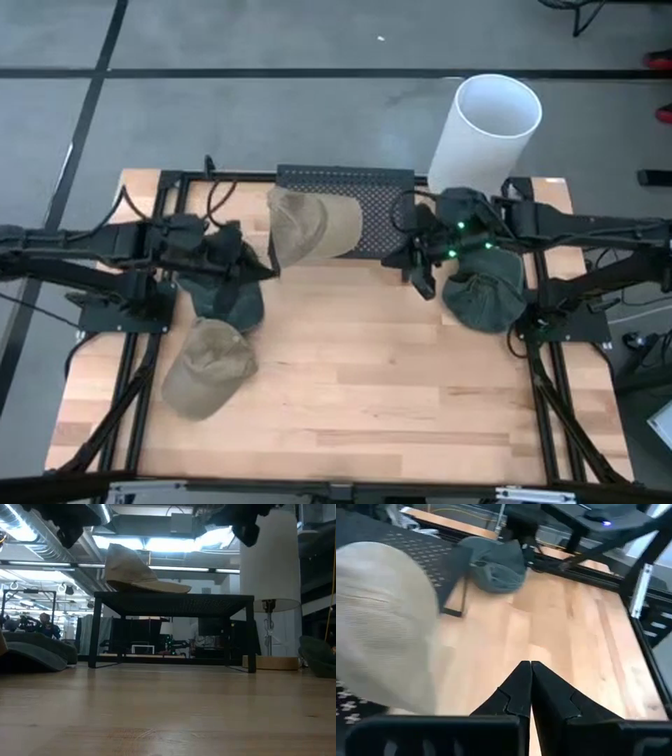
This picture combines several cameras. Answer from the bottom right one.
Query: From where this photo was taken, how far away is the tan hat at pixel (361, 624)?
(a) 516mm
(b) 128mm
(c) 258mm
(d) 64mm
Result: (b)
Query: The point at (507, 706) and the point at (358, 699): how much farther off is the second one?
(a) 102mm
(b) 164mm
Result: (a)
Query: How much distance lies between the tan hat at pixel (361, 624) and the point at (643, 606), point to point?
(a) 3528mm
(b) 1667mm
(c) 788mm
Result: (c)
Query: From this vantage point, how far off is the point at (643, 606)?
(a) 713mm
(b) 443mm
(c) 1148mm
Result: (a)
Query: If you measured from the camera, would the point at (511, 677) or the point at (394, 650) be closer?
(a) the point at (394, 650)
(b) the point at (511, 677)
Result: (b)
Query: Need depth of the point at (527, 702) from the camera.
(a) 28mm
(b) 43mm
(c) 104mm
(d) 67mm
Result: (d)
Query: If I'm looking through this camera, how far away is the point at (344, 732)?
(a) 265mm
(b) 474mm
(c) 83mm
(d) 148mm
Result: (d)
